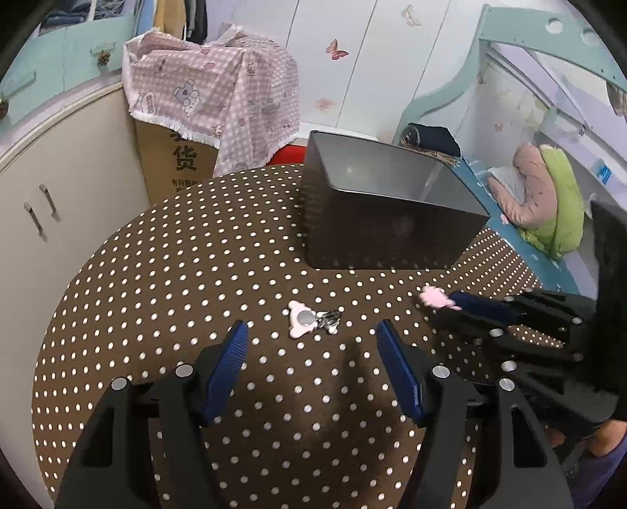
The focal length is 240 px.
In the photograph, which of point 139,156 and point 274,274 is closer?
point 274,274

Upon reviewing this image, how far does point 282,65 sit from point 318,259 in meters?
1.093

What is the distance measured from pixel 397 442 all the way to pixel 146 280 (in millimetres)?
193

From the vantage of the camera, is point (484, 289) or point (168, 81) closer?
point (484, 289)

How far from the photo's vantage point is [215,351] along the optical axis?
0.086 metres

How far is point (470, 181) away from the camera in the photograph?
1199 mm

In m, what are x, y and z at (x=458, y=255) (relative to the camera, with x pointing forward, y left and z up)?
(0.194, -0.132, 0.006)

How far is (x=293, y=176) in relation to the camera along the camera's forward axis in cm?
25.4

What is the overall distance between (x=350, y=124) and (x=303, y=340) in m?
1.520

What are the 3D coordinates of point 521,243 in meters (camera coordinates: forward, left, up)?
(0.914, -1.072, 0.099)

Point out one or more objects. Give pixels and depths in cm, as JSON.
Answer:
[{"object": "round table", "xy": [157, 274], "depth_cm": 14.6}, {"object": "metal clasp", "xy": [304, 321], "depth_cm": 14.2}, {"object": "dark open box", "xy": [392, 231], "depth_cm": 15.7}, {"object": "pink checked cloth", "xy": [212, 90], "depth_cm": 51.7}]

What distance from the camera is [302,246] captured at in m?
0.190

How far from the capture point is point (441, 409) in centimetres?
5.4

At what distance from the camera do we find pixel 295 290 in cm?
16.3

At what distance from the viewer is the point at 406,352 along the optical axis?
8.8 centimetres

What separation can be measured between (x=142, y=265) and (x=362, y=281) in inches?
6.55

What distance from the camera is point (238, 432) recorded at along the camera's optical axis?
98 mm

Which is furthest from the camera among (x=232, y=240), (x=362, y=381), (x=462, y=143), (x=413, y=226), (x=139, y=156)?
(x=462, y=143)
